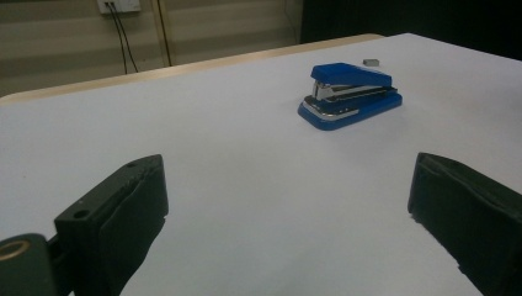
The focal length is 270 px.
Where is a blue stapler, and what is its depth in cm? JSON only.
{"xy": [353, 94], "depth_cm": 30.5}
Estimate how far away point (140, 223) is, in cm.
7.4
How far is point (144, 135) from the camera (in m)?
0.280
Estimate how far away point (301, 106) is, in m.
0.313
